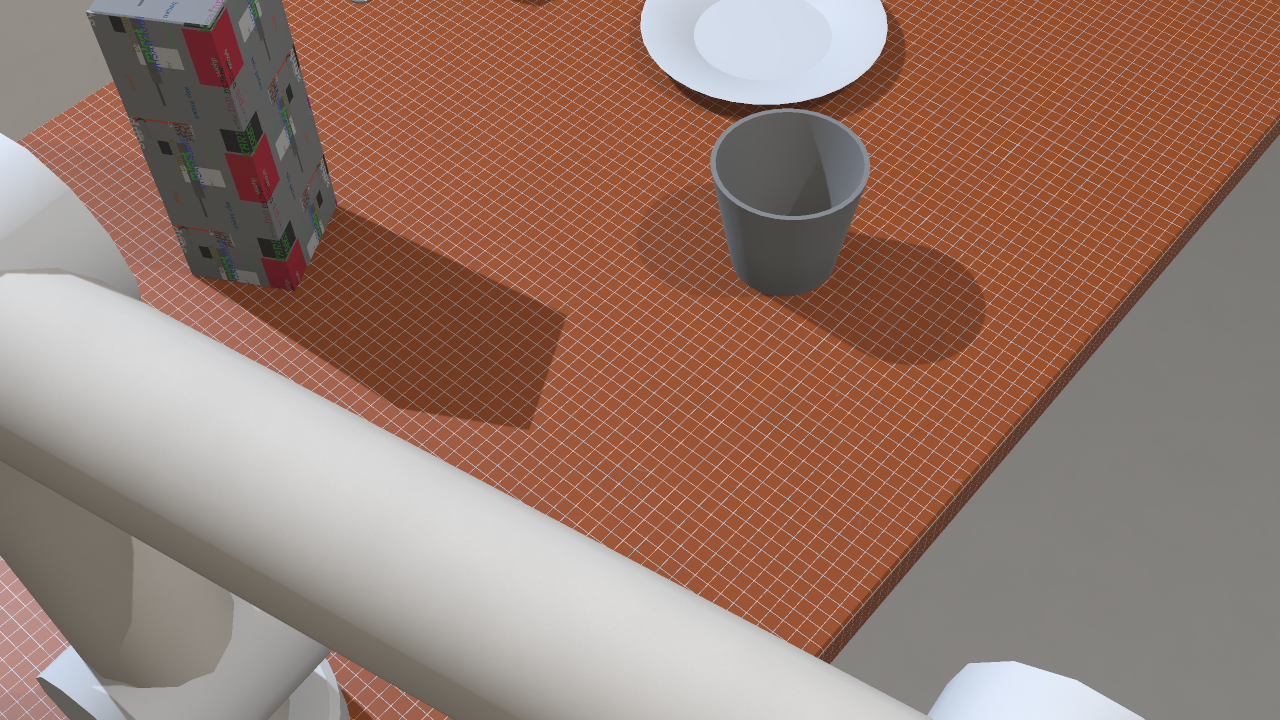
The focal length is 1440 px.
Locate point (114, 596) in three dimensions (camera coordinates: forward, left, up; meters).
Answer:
(0.524, 0.191, -0.086)

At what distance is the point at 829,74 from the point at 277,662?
548mm

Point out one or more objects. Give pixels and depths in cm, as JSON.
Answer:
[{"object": "cup", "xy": [787, 183], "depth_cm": 86.6}]

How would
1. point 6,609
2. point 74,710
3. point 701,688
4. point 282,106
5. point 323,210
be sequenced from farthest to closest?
point 323,210
point 282,106
point 6,609
point 74,710
point 701,688

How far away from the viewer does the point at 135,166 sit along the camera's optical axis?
0.933 m

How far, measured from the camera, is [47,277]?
433mm

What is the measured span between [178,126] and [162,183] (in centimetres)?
5.3

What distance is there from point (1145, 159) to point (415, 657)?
2.232ft

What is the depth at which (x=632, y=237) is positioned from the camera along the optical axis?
88.3 centimetres

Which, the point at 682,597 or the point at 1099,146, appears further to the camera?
the point at 1099,146

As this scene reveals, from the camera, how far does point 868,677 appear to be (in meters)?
1.508

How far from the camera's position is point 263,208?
31.82 inches

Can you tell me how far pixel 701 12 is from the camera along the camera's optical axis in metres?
1.008

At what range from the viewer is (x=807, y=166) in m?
0.855

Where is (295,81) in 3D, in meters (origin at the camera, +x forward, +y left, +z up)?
(0.816, 0.195, 0.157)

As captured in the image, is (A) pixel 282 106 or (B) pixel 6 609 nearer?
(B) pixel 6 609

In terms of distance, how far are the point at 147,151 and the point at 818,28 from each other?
45.6 centimetres

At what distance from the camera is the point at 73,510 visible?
0.491 m
